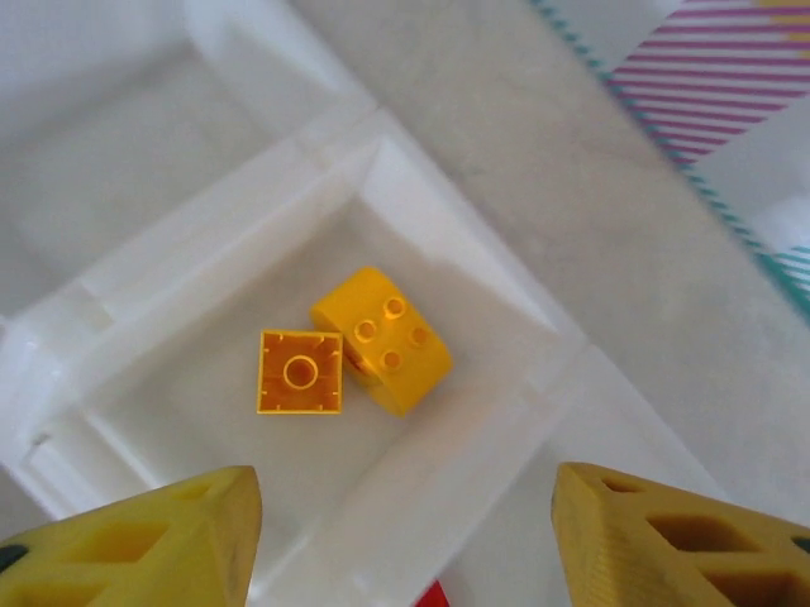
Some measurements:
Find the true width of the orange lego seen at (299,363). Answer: I'd put it at 3.2 centimetres.
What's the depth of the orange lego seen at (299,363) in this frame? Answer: Looks like 19.6 centimetres.
